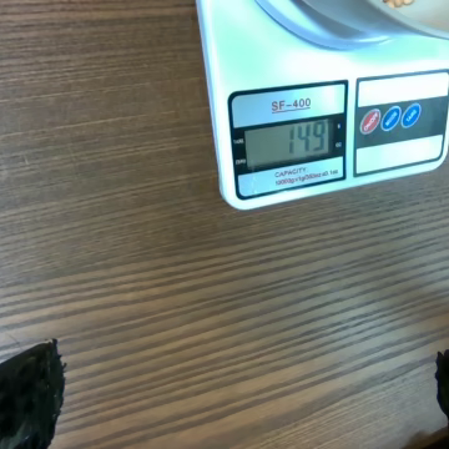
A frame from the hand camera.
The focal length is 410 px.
Query: Jaw opening for the display, in cm? Answer in JSON.
Result: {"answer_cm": 1.8}
Query: what depth is the white scale at
Report lengths in cm. Answer in JSON.
Result: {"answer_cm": 21.3}
